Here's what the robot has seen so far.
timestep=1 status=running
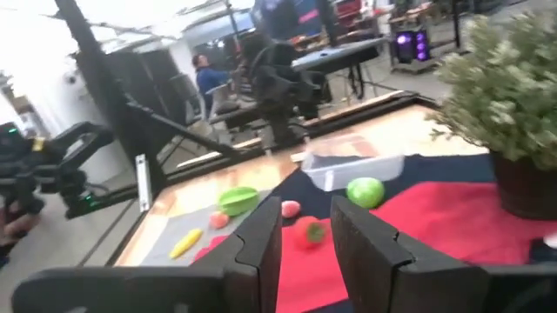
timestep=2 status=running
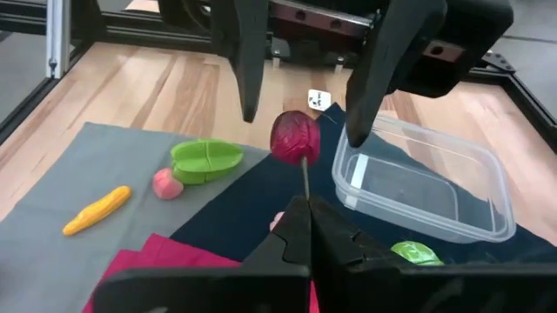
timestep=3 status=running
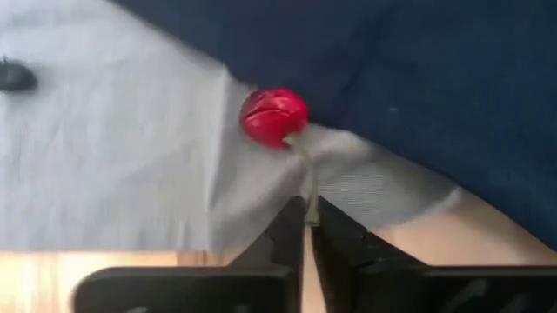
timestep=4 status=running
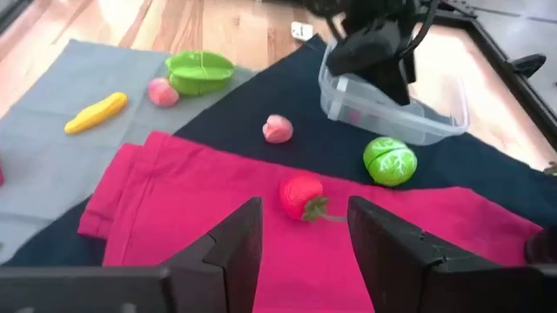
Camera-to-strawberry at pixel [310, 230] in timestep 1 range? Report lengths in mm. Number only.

357

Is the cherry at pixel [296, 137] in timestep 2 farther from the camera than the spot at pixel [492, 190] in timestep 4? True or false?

False

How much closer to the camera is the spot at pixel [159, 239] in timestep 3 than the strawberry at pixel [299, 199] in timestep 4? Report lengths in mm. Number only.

126

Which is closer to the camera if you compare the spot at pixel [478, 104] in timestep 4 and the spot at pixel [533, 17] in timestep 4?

spot at pixel [478, 104] in timestep 4

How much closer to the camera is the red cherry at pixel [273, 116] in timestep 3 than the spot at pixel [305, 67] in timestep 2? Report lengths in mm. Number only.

380

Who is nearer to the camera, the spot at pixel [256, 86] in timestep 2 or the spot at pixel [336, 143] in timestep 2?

spot at pixel [256, 86] in timestep 2

